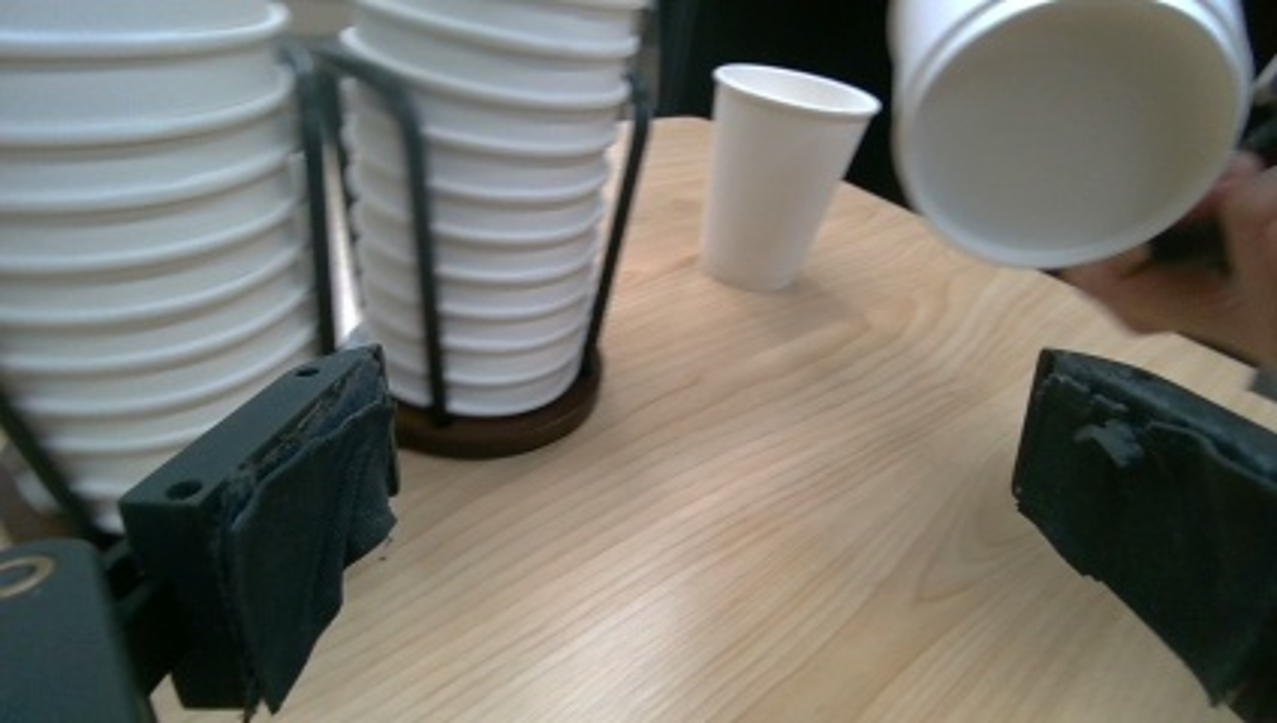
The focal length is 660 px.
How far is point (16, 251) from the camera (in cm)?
12.8
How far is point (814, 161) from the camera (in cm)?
33.5
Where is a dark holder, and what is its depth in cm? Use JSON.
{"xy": [441, 432], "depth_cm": 23.4}
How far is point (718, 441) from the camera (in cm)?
27.1
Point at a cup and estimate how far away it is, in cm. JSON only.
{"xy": [790, 115], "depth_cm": 31.8}
